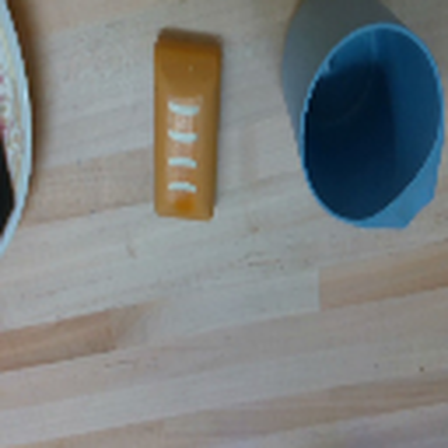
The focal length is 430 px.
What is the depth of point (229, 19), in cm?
29.5
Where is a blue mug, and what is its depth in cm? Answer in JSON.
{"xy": [365, 127], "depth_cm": 29.6}
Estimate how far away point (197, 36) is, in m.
0.298
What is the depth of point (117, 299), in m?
0.369
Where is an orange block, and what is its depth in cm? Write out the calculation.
Position in the image: (187, 124)
Edge pixels: (155, 124), (218, 124)
Size in the image = 218 - 155 = 63 px
True size: about 4.3 cm
Depth = focal length * true size / size in the image = 430 * 4.3 / 63 = 29.3 cm
